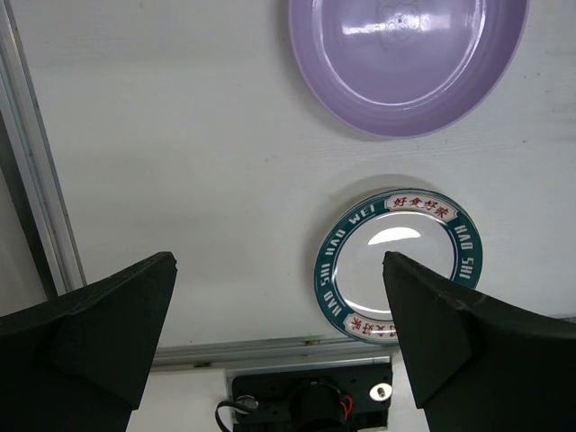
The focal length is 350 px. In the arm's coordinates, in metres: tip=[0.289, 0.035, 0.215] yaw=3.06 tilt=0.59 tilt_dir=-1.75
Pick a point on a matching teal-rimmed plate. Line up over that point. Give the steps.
Matching teal-rimmed plate: pixel (417, 222)
Where the gripper would land: (271, 174)
Offset right in the picture: about 0.150 m
Offset up in the picture: about -0.051 m
Picture right, in the arm's axes = (cos(yaw), sin(yaw)) = (cos(3.06), sin(3.06)) = (-0.997, 0.082)
Picture up, in the arm's axes = (-sin(yaw), cos(yaw)) = (-0.082, -0.997)
Move = offset right * picture right + offset up * picture up = 0.150 * (-0.997, 0.082) + (-0.051) * (-0.082, -0.997) = (-0.145, 0.063) m
Goal = tip + move = (0.289, 0.035) + (-0.145, 0.063) = (0.144, 0.098) m
Distance to move = sqrt((-0.145)^2 + 0.063^2) = 0.158 m
Lined up before moving (within 0.02 m)? 0.158 >= 0.02, so no
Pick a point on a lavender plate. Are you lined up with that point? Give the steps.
Lavender plate: pixel (399, 67)
Where the gripper would land: (271, 174)
Offset right in the picture: about 0.117 m
Offset up in the picture: about 0.096 m
Picture right, in the arm's axes = (cos(yaw), sin(yaw)) = (cos(3.06), sin(3.06)) = (-0.997, 0.082)
Picture up, in the arm's axes = (-sin(yaw), cos(yaw)) = (-0.082, -0.997)
Move = offset right * picture right + offset up * picture up = 0.117 * (-0.997, 0.082) + 0.096 * (-0.082, -0.997) = (-0.125, -0.086) m
Goal = tip + move = (0.289, 0.035) + (-0.125, -0.086) = (0.164, -0.051) m
Distance to move = sqrt((-0.125)^2 + (-0.086)^2) = 0.152 m
Lined up (within 0.02 m)? 0.152 >= 0.02, so no
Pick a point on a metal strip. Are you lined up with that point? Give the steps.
Metal strip: pixel (19, 103)
Where the gripper would land: (271, 174)
Offset right in the picture: about -0.223 m
Offset up in the picture: about 0.067 m
Picture right, in the arm's axes = (cos(yaw), sin(yaw)) = (cos(3.06), sin(3.06)) = (-0.997, 0.082)
Picture up, in the arm's axes = (-sin(yaw), cos(yaw)) = (-0.082, -0.997)
Move = offset right * picture right + offset up * picture up = -0.223 * (-0.997, 0.082) + 0.067 * (-0.082, -0.997) = (0.217, -0.085) m
Goal = tip + move = (0.289, 0.035) + (0.217, -0.085) = (0.506, -0.050) m
Distance to move = sqrt(0.217^2 + (-0.085)^2) = 0.233 m
Lined up (within 0.02 m)? 0.233 >= 0.02, so no
